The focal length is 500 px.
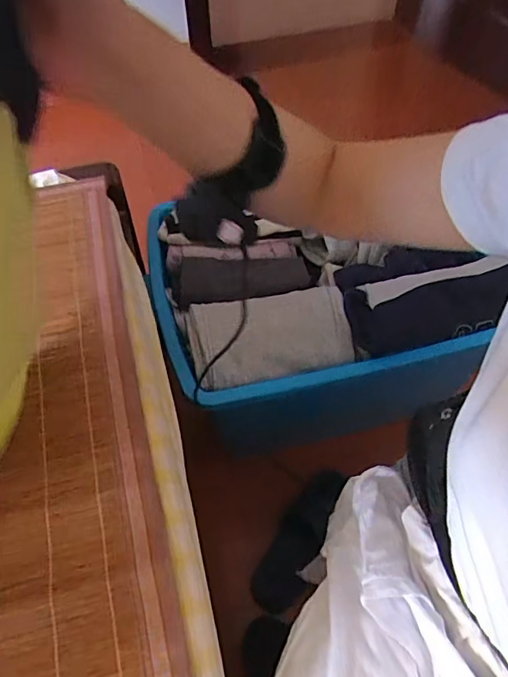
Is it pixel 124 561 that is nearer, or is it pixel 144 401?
pixel 124 561

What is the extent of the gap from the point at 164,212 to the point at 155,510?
61.0cm

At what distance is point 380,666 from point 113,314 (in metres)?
0.471

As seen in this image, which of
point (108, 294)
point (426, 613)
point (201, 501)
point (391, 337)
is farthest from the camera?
point (201, 501)

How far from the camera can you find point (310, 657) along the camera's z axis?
456 millimetres

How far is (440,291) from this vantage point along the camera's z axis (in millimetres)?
764

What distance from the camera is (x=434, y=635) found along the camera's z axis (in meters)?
0.439

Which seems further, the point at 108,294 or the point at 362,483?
the point at 108,294

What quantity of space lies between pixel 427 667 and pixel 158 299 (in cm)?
61.4

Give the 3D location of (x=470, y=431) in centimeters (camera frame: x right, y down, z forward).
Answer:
(14.1, 6.1, 32.6)

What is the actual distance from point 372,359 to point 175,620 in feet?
1.471

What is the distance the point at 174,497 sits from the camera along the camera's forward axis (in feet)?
1.631

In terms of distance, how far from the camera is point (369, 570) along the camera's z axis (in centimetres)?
48.3

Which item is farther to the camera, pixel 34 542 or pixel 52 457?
pixel 52 457

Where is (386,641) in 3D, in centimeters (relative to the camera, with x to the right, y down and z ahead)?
(11.9, 27.2, 45.1)

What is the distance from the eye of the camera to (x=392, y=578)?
47.0cm

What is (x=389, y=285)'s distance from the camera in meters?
0.772

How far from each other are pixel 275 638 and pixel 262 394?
1.376 ft

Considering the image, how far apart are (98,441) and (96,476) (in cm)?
3.9

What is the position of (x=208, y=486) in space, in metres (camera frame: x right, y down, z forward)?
(-0.087, 0.287, 0.971)

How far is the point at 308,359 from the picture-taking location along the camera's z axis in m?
0.744

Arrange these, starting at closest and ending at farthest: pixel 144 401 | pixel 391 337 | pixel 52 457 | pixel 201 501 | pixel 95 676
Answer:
pixel 95 676, pixel 52 457, pixel 144 401, pixel 391 337, pixel 201 501

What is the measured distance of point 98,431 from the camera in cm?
53.0
